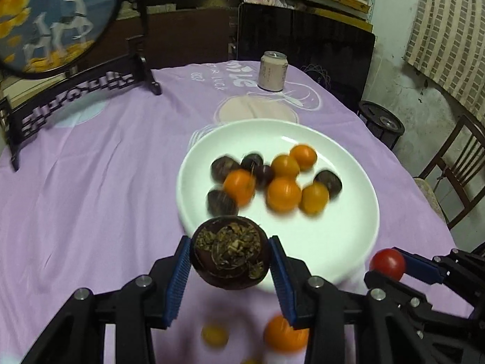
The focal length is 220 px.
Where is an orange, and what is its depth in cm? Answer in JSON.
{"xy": [282, 193], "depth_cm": 23.1}
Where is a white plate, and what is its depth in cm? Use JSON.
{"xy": [335, 242], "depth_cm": 22.9}
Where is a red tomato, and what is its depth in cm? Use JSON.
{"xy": [387, 261], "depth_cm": 11.9}
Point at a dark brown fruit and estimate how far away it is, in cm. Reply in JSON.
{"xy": [229, 250], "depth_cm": 10.3}
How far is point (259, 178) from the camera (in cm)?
25.3
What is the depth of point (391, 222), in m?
0.250
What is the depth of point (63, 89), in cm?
32.6
